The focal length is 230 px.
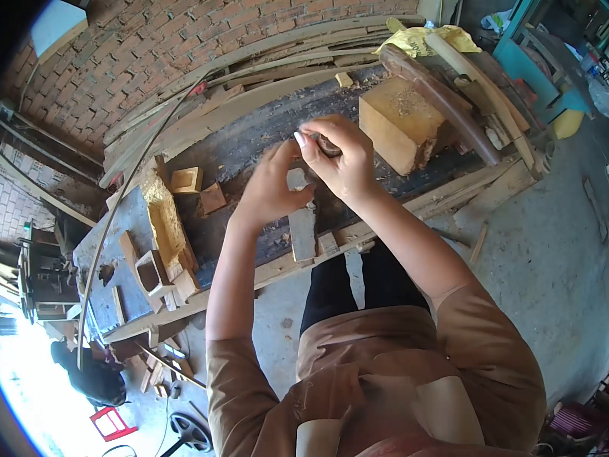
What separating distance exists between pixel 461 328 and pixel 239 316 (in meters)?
0.293

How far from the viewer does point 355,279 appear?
3.697 feet

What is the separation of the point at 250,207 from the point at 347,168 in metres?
0.126

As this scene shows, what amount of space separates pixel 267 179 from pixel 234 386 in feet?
0.851

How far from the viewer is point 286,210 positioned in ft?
0.973

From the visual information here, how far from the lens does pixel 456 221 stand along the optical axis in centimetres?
106.5

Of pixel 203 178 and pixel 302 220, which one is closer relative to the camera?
pixel 302 220

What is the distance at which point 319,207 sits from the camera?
48.9 cm

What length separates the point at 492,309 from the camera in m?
0.206

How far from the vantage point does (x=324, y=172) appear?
238 mm

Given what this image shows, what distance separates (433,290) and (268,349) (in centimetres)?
107.0

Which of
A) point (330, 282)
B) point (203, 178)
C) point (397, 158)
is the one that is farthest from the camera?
point (330, 282)

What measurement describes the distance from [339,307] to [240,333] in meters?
0.333

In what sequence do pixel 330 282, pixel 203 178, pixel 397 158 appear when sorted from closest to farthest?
pixel 397 158
pixel 203 178
pixel 330 282

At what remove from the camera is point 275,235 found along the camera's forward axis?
513mm

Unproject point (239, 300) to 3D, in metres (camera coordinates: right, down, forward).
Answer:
(-0.091, 0.098, 0.301)

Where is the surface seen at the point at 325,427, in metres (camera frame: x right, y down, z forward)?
(0.013, 0.182, 0.156)

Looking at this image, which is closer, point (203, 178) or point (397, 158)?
point (397, 158)

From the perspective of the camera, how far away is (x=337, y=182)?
24.4 cm

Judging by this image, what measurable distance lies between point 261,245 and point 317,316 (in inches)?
9.01

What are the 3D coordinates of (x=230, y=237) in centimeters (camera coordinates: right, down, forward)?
(-9.8, 1.2, 29.9)

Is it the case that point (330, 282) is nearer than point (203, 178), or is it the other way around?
point (203, 178)

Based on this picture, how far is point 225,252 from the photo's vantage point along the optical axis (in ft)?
0.993
